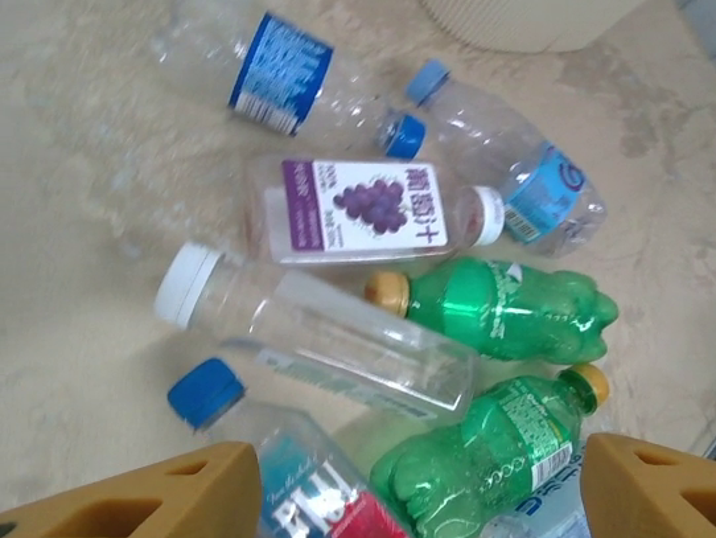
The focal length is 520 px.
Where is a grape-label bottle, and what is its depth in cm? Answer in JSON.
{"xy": [316, 212], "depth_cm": 27.6}
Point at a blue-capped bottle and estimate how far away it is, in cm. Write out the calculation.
Location: (489, 142)
Edge pixels: (418, 73), (585, 241)
Size in pixels = √((585 − 418)² + (241 − 73)²) = 237 px
True size ≈ 15.9 cm
Distance from the camera = focal length × true size ÷ size in pixels = 520 × 15.9 ÷ 237 = 34.9 cm
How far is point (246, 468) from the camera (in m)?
0.09
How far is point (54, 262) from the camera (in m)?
0.25
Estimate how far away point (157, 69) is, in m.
0.30
